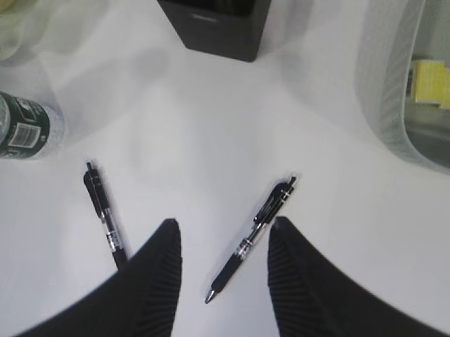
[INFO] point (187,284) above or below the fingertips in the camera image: below
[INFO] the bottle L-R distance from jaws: 17.0 cm left
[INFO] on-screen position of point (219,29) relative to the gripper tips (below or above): above
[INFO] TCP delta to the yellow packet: 17.9 cm right, then 0.9 cm up, then 19.2 cm forward
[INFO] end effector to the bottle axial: 19.2 cm
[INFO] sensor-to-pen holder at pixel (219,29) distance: 27.5 cm
